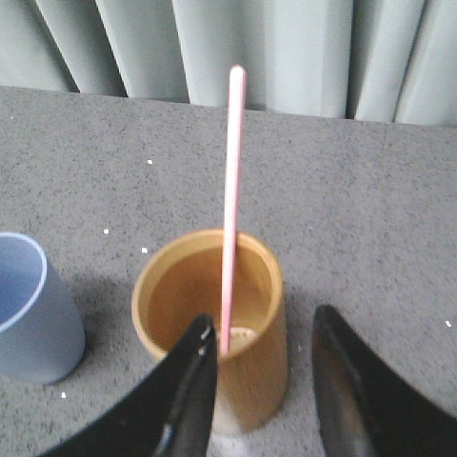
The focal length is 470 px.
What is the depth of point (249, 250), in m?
0.27
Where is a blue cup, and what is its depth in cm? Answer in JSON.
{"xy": [21, 328], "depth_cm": 28.0}
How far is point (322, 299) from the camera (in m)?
0.39
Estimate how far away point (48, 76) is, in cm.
58.6
